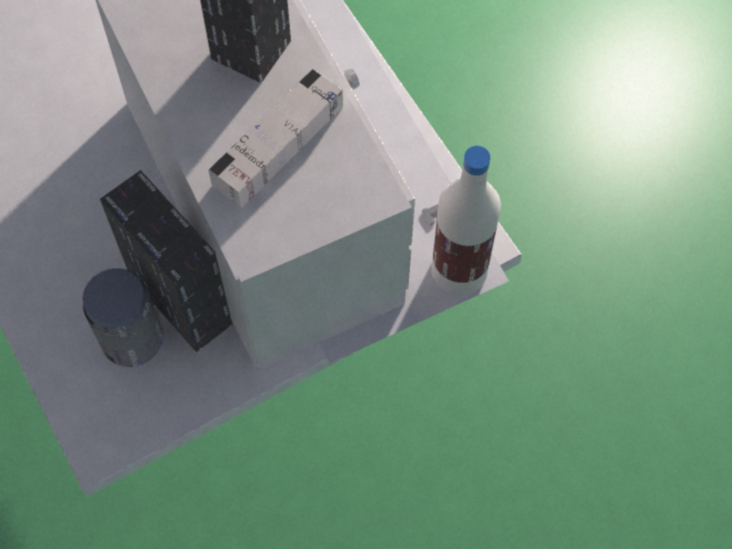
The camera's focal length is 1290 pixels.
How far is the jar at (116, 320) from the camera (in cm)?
154.8
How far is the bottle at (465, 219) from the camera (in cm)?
154.8
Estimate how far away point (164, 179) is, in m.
1.788
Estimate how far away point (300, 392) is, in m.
2.348
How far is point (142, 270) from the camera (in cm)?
161.2
